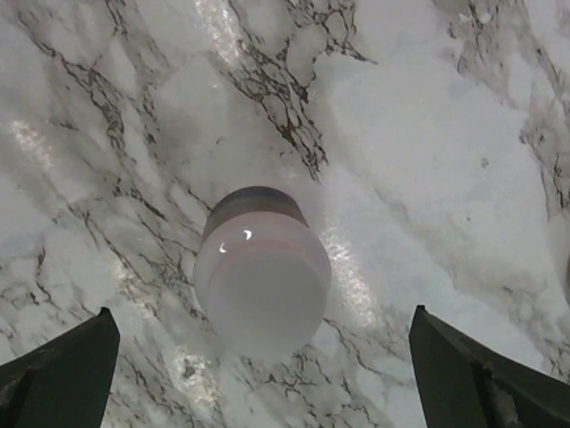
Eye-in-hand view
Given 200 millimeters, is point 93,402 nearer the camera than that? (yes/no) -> yes
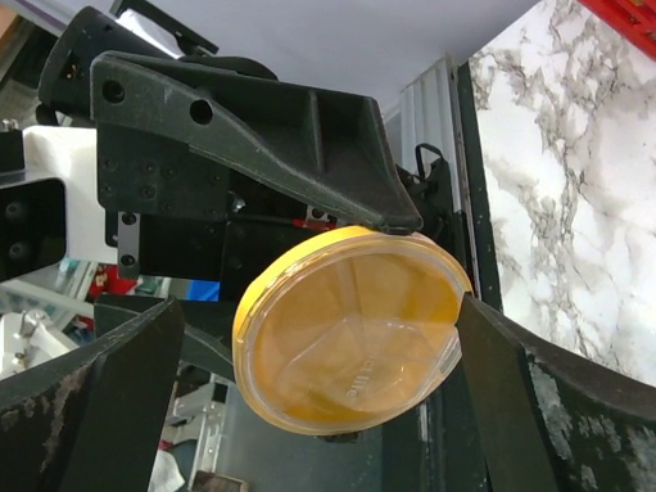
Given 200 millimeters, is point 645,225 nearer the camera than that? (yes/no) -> no
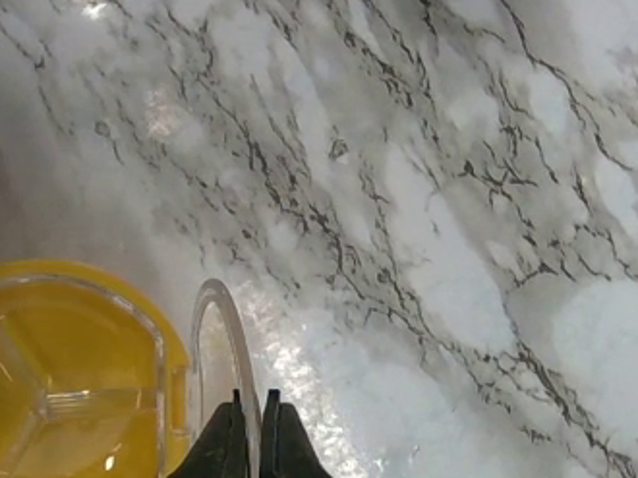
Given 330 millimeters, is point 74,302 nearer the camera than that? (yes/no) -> yes
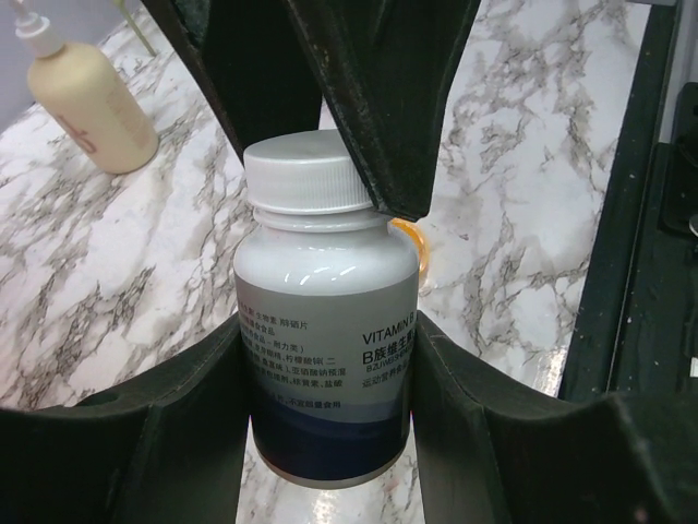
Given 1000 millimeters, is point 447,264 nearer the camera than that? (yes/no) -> yes
